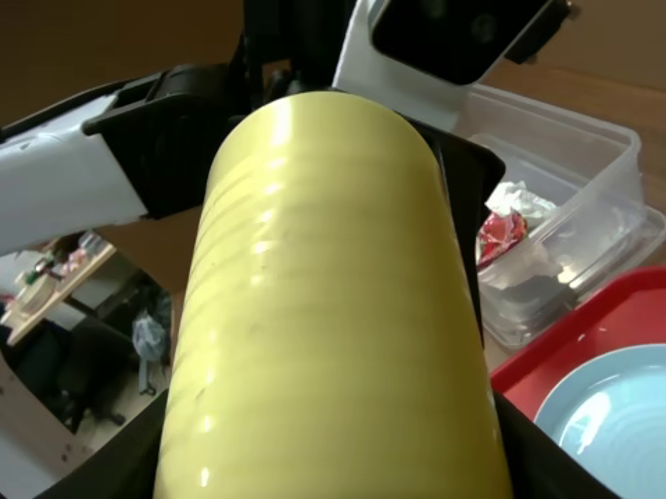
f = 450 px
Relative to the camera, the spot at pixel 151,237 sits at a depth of 34.1 inches.
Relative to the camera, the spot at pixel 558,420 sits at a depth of 13.9 inches.
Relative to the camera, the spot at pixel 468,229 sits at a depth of 5.4 inches.
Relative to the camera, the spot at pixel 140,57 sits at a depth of 28.1 inches.
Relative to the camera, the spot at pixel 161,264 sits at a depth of 35.5 inches.
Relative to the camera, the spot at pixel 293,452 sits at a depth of 2.4 inches.
